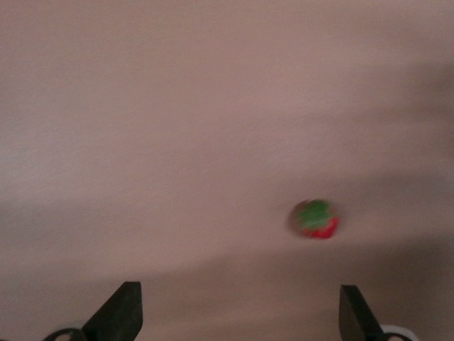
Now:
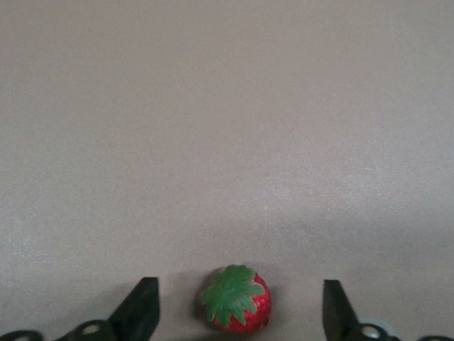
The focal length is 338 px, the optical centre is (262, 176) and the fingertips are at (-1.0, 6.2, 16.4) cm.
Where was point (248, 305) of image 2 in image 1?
[324, 224]
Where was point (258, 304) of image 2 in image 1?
[331, 223]
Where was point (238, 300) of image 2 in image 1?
[318, 221]
